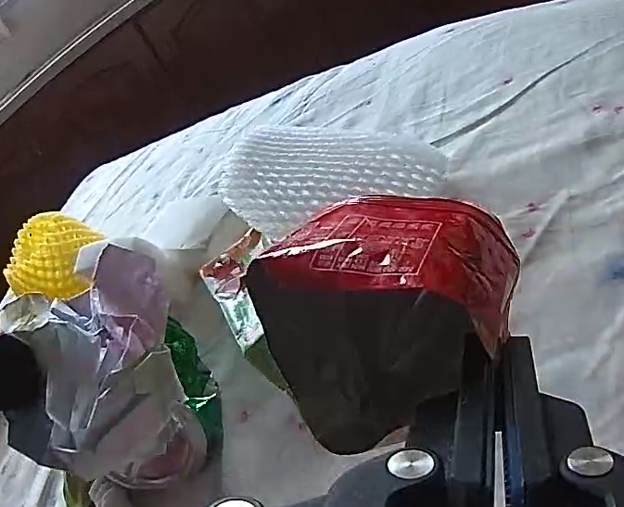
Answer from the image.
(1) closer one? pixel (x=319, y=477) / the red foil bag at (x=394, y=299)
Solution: The red foil bag at (x=394, y=299)
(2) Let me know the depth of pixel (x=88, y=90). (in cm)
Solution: 131.9 centimetres
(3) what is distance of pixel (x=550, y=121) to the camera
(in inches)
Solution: 11.1 inches
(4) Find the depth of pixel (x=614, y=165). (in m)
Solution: 0.236 metres
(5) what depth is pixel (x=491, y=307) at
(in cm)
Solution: 11.4 centimetres
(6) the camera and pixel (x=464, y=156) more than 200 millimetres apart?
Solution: Yes
